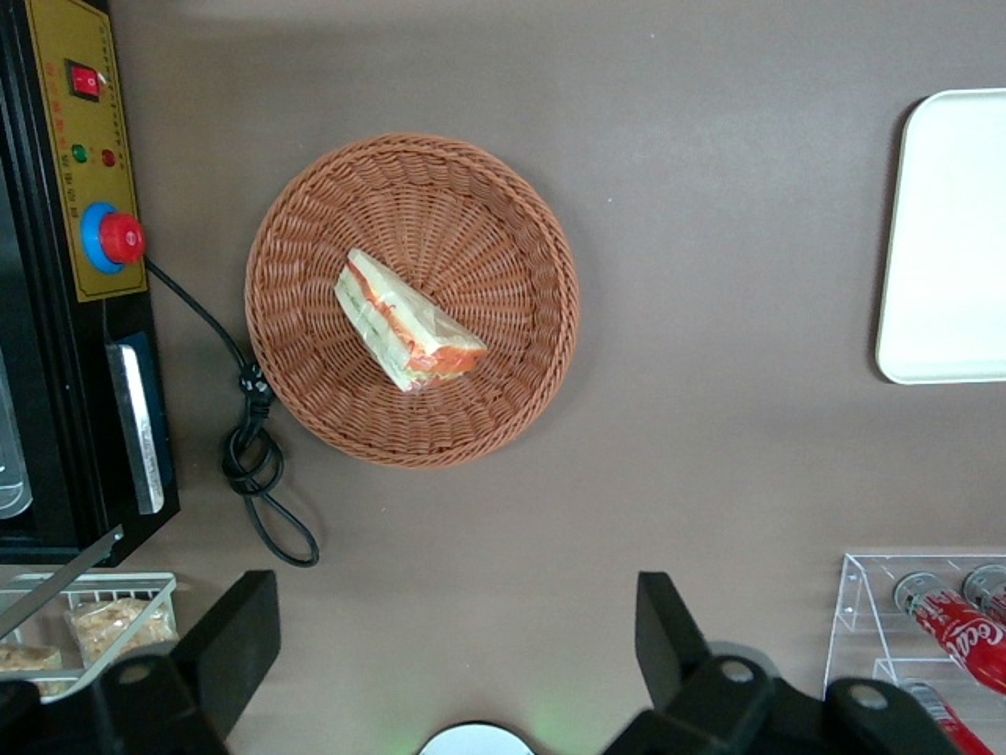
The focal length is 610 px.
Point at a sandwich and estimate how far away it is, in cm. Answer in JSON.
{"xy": [406, 324], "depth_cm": 48.4}
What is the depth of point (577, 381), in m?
0.61
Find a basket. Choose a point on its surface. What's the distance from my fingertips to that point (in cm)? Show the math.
Where the fingertips would meet: pixel (461, 581), depth ≈ 16.3 cm
Basket: pixel (519, 238), depth ≈ 55.0 cm
Forward = object depth - fingertip depth = 55.0 - 16.3 = 38.7 cm
Right of the fingertips ≈ 2.3 cm
Down from the fingertips ≈ -18.5 cm
Distance = sqrt(forward^2 + right^2 + down^2) = sqrt(38.7^2 + 2.3^2 + (-18.5)^2) = 43.0 cm
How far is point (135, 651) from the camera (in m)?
0.61
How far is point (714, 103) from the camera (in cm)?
54.2
